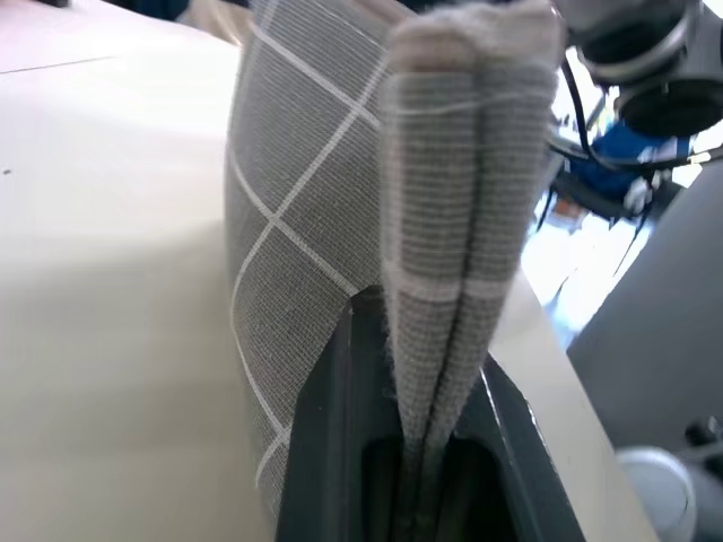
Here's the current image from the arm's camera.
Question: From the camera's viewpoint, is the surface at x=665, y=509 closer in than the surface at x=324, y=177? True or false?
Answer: False

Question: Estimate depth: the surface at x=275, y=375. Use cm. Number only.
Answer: 10.0

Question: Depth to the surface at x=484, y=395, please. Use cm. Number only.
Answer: 6.1

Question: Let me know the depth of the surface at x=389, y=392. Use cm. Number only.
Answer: 6.0

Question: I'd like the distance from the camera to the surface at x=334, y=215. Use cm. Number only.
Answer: 9.7

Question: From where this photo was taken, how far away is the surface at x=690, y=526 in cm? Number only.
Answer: 29.2

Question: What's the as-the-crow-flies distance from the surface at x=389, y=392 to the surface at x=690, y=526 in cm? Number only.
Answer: 35.1

